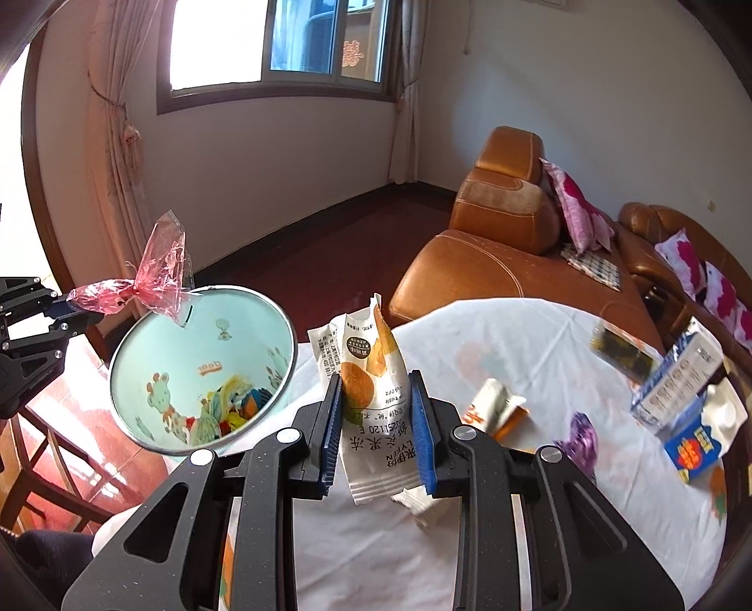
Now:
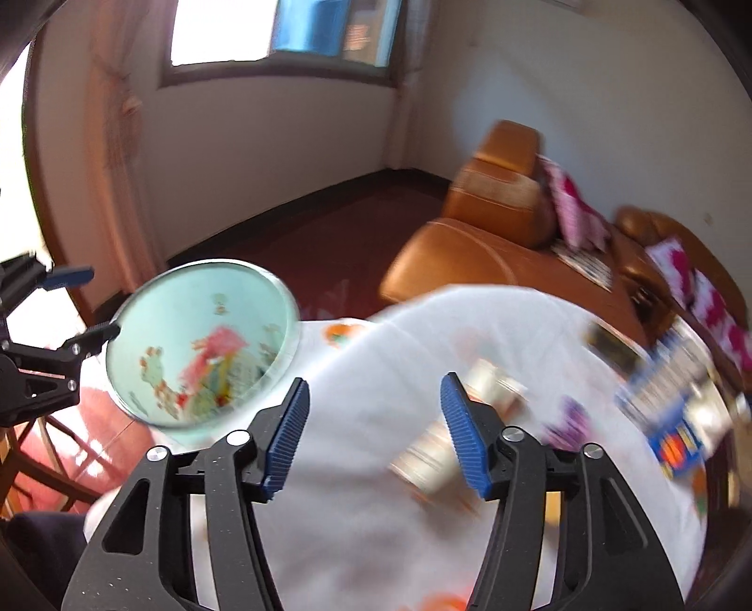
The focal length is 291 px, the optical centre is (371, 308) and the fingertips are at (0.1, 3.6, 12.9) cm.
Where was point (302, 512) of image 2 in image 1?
[304, 542]
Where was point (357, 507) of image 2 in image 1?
[361, 535]
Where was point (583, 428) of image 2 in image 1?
[586, 438]
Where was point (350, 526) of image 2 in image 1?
[354, 554]
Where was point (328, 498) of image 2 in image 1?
[331, 528]
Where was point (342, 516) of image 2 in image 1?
[347, 544]
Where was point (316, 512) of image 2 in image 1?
[318, 540]
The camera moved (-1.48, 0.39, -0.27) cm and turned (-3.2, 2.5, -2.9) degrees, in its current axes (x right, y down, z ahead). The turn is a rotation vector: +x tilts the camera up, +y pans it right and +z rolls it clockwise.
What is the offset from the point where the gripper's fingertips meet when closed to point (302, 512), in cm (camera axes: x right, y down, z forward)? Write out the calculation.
Match in image 1: (304, 542)
Lens distortion: too large to triangulate
Depth ≈ 13.9 cm
Right of the camera ≈ -4.1 cm
Down from the camera ≈ 12.2 cm
From the fingertips = (right, down, depth) - fingertips = (-4.1, 12.2, 13.9) - (0.1, 3.6, 12.9) = (-4.2, 8.6, 1.0) cm
Between the fingers? no
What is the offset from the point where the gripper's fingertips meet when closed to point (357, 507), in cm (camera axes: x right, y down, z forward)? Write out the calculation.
Match in image 1: (361, 535)
Lens distortion: too large to triangulate
Depth ≈ 15.2 cm
Right of the camera ≈ -0.9 cm
Down from the camera ≈ 12.6 cm
From the fingertips = (right, down, depth) - fingertips = (-0.9, 12.6, 15.2) - (0.1, 3.6, 12.9) = (-1.0, 9.0, 2.3) cm
Between the fingers? no
